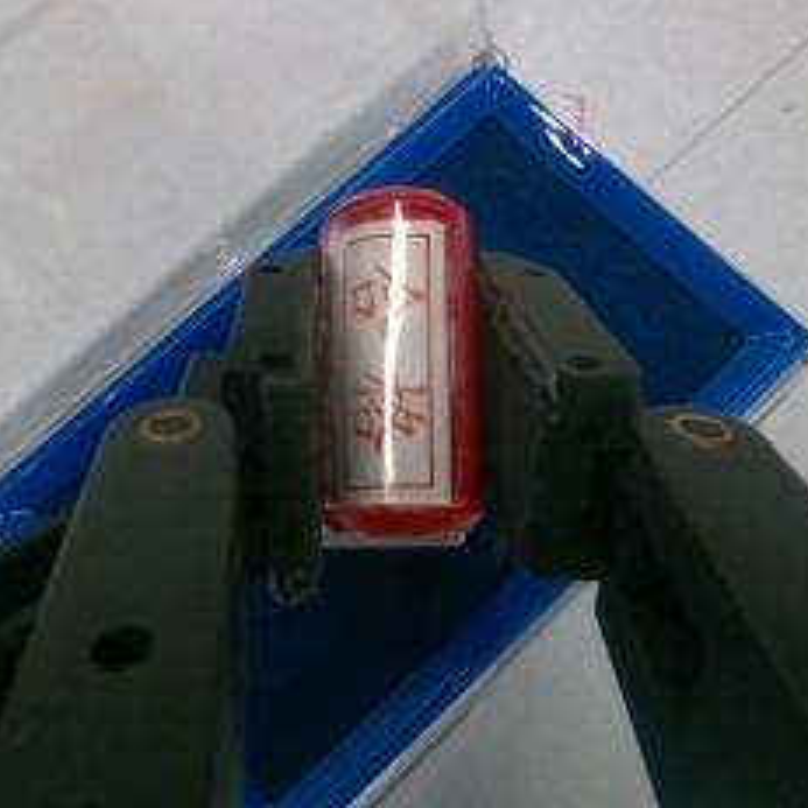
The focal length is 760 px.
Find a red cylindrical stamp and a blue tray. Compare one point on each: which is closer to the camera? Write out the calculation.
Red cylindrical stamp: pixel (397, 351), depth ≈ 10.2 cm
Blue tray: pixel (372, 655), depth ≈ 12.9 cm
Compare the depths: 10.2 < 12.9
Closer: red cylindrical stamp
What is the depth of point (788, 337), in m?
0.135
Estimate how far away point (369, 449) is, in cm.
10.1
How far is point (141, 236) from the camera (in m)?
0.167
